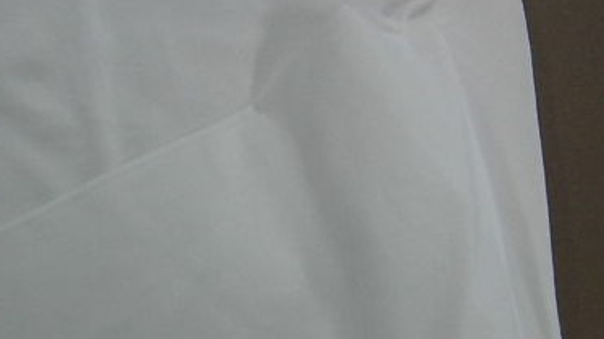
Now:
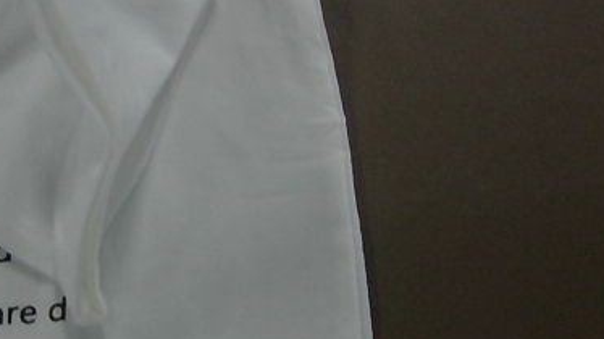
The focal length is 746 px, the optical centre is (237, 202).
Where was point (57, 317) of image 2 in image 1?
out of view
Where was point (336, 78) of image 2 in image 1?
out of view
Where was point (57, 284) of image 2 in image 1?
out of view
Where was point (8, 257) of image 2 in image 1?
out of view
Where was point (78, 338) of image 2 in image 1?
out of view
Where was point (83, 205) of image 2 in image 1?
out of view
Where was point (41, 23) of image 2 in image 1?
out of view
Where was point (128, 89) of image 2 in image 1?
out of view
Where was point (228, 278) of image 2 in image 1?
out of view
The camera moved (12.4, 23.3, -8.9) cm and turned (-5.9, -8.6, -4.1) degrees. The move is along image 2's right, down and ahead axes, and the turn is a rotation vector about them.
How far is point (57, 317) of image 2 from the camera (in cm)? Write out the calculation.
Same point in image 1: out of view, so can't triangulate
Depth ≈ 26.1 cm
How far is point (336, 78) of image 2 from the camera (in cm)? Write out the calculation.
Same point in image 1: out of view, so can't triangulate
Depth ≈ 27.5 cm
